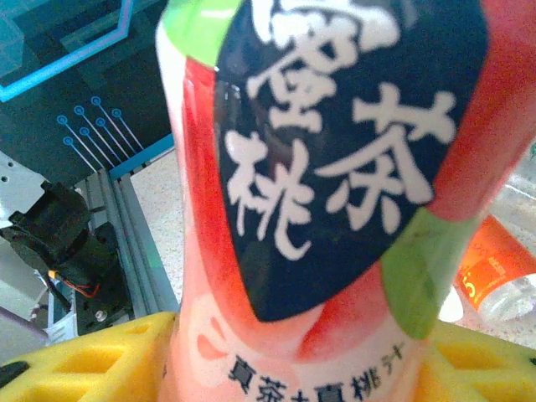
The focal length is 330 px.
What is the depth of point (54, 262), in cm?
38.7
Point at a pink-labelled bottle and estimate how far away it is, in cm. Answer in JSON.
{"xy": [350, 133], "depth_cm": 4.6}
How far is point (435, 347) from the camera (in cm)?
6.8
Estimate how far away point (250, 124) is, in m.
0.05
